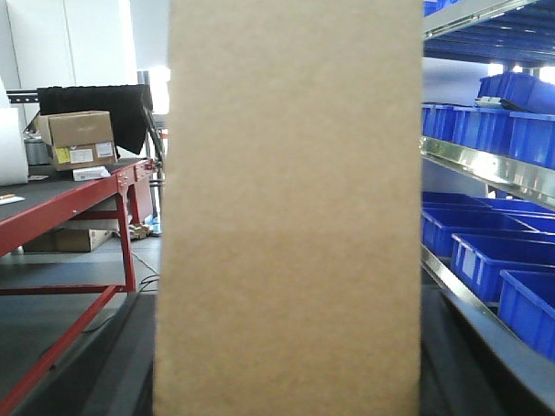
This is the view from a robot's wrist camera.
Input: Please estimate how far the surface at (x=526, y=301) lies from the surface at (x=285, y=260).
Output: Approx. 56.5 inches
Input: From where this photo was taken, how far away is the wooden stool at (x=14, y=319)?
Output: Not in frame
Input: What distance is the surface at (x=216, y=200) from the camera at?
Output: Approx. 3.1 inches
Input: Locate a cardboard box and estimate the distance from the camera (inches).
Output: (x=291, y=222), 3.1 inches
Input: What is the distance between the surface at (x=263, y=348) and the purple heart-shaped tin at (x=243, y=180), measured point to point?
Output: Not in view
